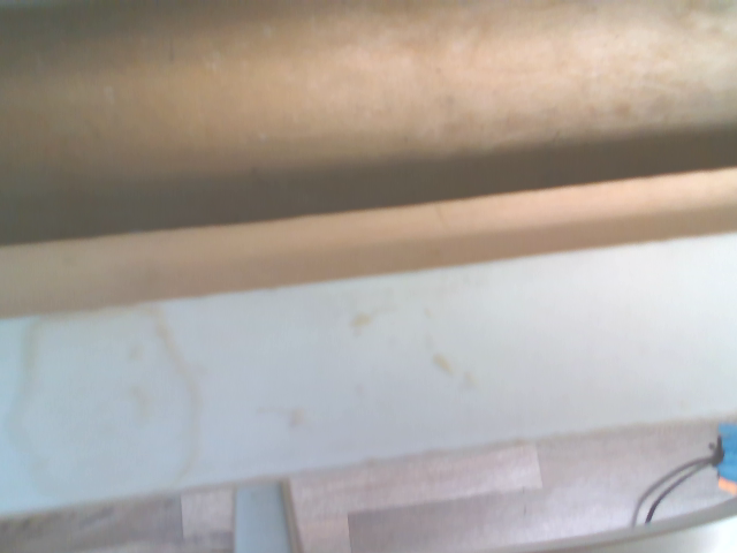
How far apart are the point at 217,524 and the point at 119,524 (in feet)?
0.376

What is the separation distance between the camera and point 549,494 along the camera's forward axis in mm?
878

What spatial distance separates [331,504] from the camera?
0.859m

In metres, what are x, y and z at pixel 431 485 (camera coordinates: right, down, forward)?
(0.076, 0.267, 0.871)

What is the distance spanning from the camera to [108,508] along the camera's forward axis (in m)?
0.839

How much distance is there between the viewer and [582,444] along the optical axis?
890mm

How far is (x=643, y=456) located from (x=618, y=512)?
0.249ft

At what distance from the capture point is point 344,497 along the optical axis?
33.91 inches

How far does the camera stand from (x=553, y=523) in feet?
2.858

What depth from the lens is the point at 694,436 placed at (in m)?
0.904

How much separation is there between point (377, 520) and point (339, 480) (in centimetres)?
6.6

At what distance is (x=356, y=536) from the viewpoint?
853mm

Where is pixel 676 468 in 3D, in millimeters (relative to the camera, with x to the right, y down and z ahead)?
(389, 251, 895)

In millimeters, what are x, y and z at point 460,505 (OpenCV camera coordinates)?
(111, 290, 868)

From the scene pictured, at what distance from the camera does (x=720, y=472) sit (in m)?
0.896
